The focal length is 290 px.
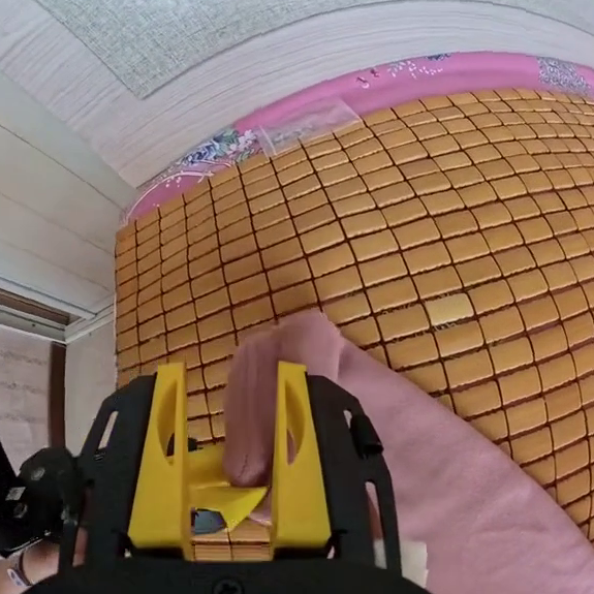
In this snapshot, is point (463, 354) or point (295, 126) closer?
point (463, 354)

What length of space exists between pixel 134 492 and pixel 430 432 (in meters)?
0.196

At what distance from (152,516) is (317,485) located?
1.65 inches

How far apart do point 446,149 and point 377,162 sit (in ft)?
0.262

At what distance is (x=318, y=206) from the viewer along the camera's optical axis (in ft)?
0.963

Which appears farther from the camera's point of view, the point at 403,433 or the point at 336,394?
the point at 403,433

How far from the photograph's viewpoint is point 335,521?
55mm

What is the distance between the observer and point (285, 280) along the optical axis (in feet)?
0.889

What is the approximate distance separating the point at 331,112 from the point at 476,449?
38.5cm

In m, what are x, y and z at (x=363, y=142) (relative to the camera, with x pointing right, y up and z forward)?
(0.081, 0.176, 0.316)

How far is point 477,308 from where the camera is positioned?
0.713ft

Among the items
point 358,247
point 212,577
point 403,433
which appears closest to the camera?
point 212,577

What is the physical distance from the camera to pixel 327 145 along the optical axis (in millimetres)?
325

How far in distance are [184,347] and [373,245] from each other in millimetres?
206

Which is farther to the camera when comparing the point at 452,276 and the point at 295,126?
the point at 295,126

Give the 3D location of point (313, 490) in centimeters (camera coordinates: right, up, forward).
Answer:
(0.6, -4.7, 6.2)

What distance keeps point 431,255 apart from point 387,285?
0.048m

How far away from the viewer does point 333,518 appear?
0.056 metres

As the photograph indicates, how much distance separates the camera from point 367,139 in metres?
0.312

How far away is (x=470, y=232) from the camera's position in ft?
0.801

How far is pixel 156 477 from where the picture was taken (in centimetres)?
5.7

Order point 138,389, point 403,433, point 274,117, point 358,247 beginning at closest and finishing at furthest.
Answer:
point 138,389
point 403,433
point 358,247
point 274,117

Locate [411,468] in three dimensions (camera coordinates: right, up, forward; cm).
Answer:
(8.8, -11.3, 17.7)
